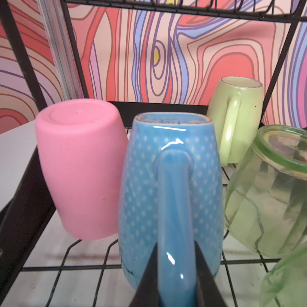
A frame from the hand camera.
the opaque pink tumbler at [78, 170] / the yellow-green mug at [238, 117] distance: 19 centimeters
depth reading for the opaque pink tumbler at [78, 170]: 13 centimeters
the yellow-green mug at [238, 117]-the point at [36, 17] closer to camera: The yellow-green mug at [238, 117]
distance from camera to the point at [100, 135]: 13 centimeters
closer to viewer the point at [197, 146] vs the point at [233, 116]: The point at [197, 146]
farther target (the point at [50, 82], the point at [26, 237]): The point at [50, 82]
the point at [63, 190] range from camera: 14 centimeters
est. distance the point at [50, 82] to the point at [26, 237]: 46 centimeters
